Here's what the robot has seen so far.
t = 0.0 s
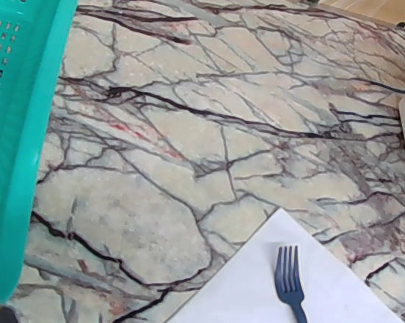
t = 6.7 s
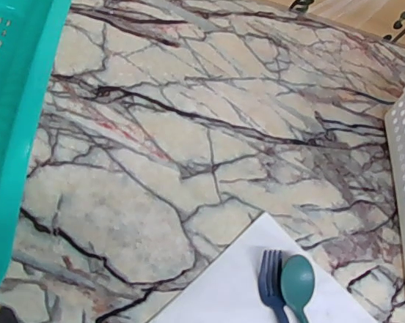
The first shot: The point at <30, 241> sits 0.321 m from the camera.
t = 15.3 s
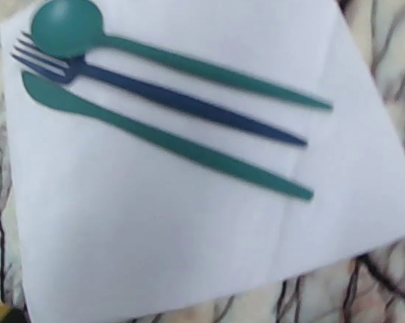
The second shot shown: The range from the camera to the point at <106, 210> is 0.360 m.
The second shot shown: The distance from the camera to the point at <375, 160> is 0.538 m.
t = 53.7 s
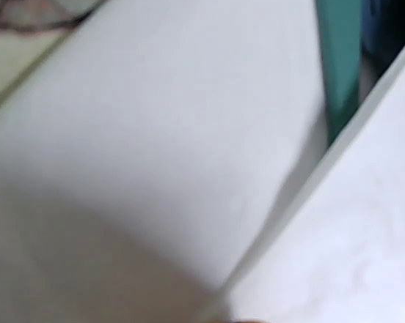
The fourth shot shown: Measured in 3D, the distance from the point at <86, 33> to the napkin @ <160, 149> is 0.023 m.
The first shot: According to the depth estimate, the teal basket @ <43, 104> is 0.259 m from the camera.
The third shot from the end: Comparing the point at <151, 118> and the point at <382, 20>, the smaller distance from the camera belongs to the point at <151, 118>.
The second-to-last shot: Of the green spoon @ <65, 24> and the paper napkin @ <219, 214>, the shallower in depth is the paper napkin.
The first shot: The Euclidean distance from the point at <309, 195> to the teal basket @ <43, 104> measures 0.269 m.
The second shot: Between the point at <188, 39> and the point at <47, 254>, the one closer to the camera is the point at <47, 254>.
